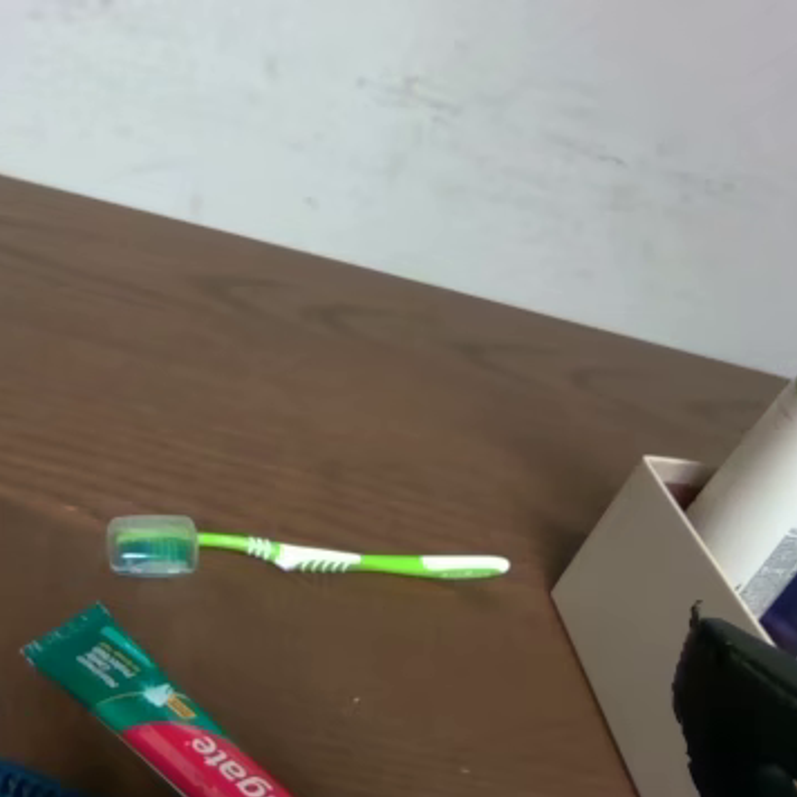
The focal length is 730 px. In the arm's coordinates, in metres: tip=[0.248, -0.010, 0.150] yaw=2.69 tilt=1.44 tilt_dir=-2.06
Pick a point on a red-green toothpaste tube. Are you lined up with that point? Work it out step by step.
Red-green toothpaste tube: pixel (95, 661)
Going straight down, the gripper lands: below the picture
Error right in the picture ≈ -0.035 m
Error up in the picture ≈ 0.101 m
Picture right, in the arm's axes = (cos(yaw), sin(yaw)) = (cos(2.69), sin(2.69)) = (-0.900, 0.436)
Picture up, in the arm's axes = (-sin(yaw), cos(yaw)) = (-0.436, -0.900)
Move = error right × picture right + error up × picture up = -0.035 × (-0.900, 0.436) + 0.101 × (-0.436, -0.900) = (-0.013, -0.106) m
Goal = tip + move = (0.248, -0.010) + (-0.013, -0.106) = (0.235, -0.116) m
Distance to move = √((-0.013)² + (-0.106)²) = 0.107 m
Lined up (within 0.02 m)? 0.107 ≥ 0.02, so no
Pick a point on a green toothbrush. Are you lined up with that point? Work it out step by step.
Green toothbrush: pixel (155, 540)
Going straight down, the gripper lands: below the picture
Error right in the picture ≈ -0.026 m
Error up in the picture ≈ 0.162 m
Picture right, in the arm's axes = (cos(yaw), sin(yaw)) = (cos(2.69), sin(2.69)) = (-0.900, 0.436)
Picture up, in the arm's axes = (-sin(yaw), cos(yaw)) = (-0.436, -0.900)
Move = error right × picture right + error up × picture up = -0.026 × (-0.900, 0.436) + 0.162 × (-0.436, -0.900) = (-0.047, -0.157) m
Goal = tip + move = (0.248, -0.010) + (-0.047, -0.157) = (0.201, -0.167) m
Distance to move = √((-0.047)² + (-0.157)²) = 0.164 m
Lined up (within 0.02 m)? 0.164 ≥ 0.02, so no
